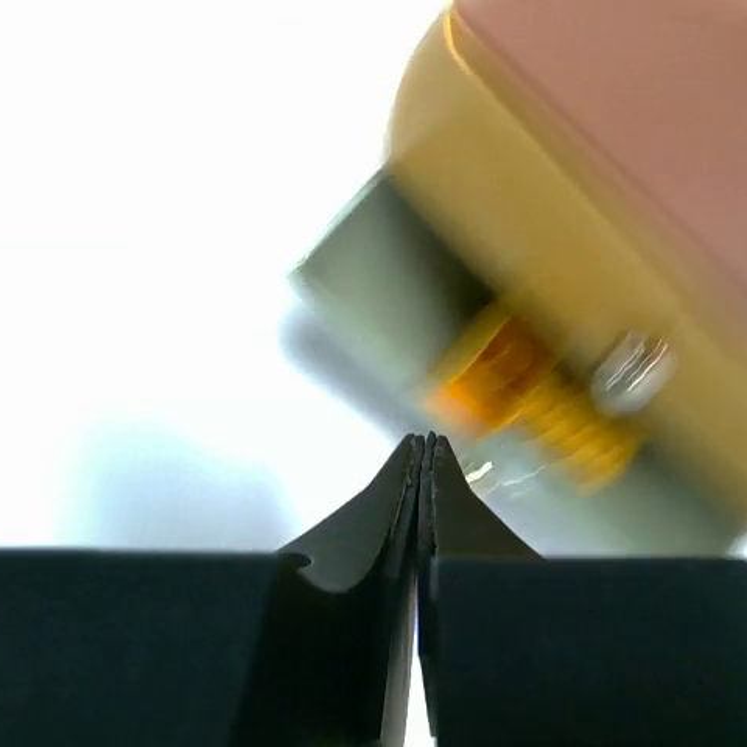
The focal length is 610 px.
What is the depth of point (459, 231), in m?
0.216
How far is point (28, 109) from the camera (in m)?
0.276
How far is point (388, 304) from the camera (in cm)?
22.4
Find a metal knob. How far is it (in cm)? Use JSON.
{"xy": [632, 374], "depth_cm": 19.2}
